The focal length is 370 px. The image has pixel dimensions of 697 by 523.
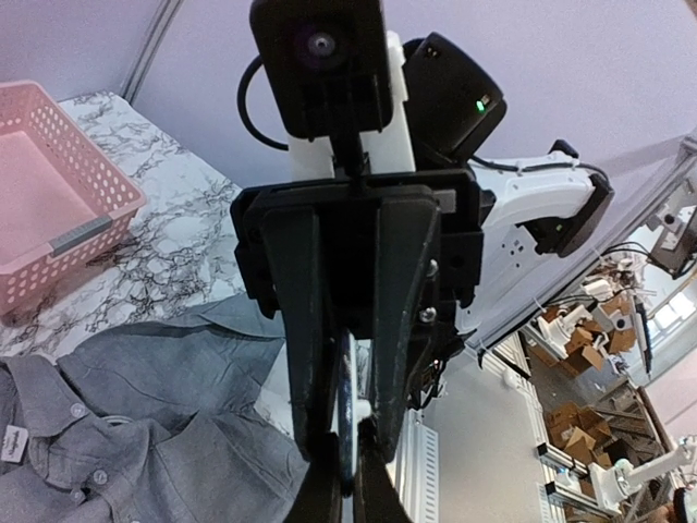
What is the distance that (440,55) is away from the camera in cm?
17.4

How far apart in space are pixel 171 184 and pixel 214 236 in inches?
4.85

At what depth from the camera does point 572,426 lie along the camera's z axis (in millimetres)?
2315

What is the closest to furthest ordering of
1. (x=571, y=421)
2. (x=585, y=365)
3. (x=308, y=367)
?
(x=308, y=367), (x=571, y=421), (x=585, y=365)

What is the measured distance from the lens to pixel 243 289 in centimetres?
50.6

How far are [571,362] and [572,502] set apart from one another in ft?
12.185

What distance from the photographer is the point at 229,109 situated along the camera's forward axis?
0.679 meters

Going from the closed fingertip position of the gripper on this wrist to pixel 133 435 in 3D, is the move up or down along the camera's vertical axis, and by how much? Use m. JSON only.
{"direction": "down", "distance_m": 0.079}

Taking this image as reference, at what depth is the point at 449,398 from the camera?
65.6 centimetres

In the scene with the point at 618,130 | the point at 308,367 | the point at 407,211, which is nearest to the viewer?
the point at 308,367

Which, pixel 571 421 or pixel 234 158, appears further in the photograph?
pixel 571 421

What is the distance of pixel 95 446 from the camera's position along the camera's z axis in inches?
8.06

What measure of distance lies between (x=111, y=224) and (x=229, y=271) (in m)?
0.202

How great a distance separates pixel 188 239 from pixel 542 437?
923 millimetres

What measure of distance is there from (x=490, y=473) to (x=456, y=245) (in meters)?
0.621

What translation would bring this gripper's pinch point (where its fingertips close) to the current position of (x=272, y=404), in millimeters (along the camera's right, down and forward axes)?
(-86, 122, 314)

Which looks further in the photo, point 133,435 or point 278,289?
point 133,435

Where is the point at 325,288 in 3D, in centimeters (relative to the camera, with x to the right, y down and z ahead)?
(-0.7, 1.1, 12.8)

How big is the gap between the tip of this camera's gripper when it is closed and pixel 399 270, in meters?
0.052

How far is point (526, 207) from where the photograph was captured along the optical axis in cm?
31.2

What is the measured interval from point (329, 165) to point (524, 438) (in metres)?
0.851

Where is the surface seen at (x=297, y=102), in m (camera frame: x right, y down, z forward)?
(-0.014, -0.045, 0.102)

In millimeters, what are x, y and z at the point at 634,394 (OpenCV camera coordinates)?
(2318, 1116, 2213)

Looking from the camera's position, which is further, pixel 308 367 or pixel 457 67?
pixel 457 67

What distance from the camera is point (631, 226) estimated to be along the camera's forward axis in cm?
64.0

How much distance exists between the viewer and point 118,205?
39.5cm

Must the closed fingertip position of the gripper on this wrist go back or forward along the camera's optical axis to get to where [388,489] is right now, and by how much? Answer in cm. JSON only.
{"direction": "back", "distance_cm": 2.8}
